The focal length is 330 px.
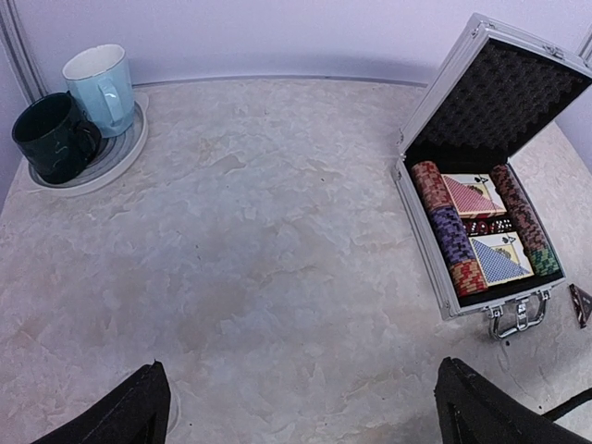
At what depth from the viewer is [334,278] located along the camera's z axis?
0.33m

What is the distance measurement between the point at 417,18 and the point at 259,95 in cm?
31.1

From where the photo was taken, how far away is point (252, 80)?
503 millimetres

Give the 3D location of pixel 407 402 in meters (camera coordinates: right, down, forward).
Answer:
(0.106, 0.173, 0.270)

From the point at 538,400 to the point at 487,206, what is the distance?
259 millimetres

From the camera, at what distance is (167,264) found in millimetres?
319

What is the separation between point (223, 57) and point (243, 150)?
0.20m

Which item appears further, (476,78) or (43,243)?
(43,243)

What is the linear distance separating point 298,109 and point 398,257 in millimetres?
265

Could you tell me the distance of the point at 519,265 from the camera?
0.34 metres

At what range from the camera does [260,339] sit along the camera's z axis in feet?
0.95

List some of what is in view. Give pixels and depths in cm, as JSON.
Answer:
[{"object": "pale marbled table", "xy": [277, 240], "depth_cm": 34.9}, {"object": "light blue mug", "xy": [102, 83], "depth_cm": 30.0}, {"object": "dark green mug", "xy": [51, 139], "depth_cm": 28.2}]

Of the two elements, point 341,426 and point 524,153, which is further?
point 524,153

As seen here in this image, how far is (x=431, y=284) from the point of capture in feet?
1.12

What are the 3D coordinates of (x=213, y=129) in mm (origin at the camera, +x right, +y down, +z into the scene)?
(-116, -128, 430)

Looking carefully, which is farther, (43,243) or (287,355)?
(43,243)

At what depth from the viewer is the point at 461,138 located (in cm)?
38.8

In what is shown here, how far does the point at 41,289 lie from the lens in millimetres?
279
